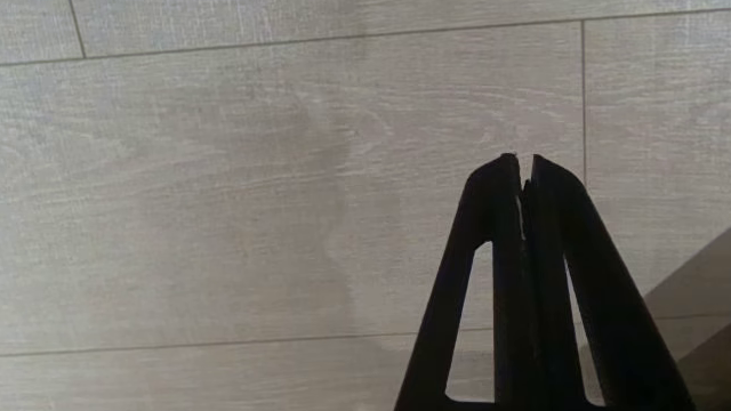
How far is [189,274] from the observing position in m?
0.498

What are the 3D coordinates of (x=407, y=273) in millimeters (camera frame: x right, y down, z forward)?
(28, 43, 476)

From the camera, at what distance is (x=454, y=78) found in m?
0.425

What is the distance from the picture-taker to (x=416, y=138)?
442 millimetres

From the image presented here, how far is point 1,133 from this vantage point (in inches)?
18.83

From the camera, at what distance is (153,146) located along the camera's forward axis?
0.467 metres

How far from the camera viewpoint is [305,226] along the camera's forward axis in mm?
473

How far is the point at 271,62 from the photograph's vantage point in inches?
17.20

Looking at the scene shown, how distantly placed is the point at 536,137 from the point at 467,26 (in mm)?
76

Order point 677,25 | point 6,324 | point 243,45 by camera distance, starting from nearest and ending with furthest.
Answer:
point 677,25, point 243,45, point 6,324

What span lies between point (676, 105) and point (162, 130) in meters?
0.304

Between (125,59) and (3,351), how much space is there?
0.760 feet

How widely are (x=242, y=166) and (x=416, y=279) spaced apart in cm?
12.8

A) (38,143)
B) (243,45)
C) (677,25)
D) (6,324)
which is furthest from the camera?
(6,324)

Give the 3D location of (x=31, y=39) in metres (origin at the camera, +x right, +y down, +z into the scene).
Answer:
(-0.189, -0.096, 0.453)

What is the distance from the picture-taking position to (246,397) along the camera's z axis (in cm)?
52.9

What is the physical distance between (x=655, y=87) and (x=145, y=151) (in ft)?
1.000

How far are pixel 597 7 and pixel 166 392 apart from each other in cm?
38.2

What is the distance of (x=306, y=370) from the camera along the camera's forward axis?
513 millimetres

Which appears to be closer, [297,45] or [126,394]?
[297,45]

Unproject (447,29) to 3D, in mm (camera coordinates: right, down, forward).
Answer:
(47, -99, 416)

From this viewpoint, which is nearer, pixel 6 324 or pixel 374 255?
pixel 374 255

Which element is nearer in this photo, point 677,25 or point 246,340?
point 677,25
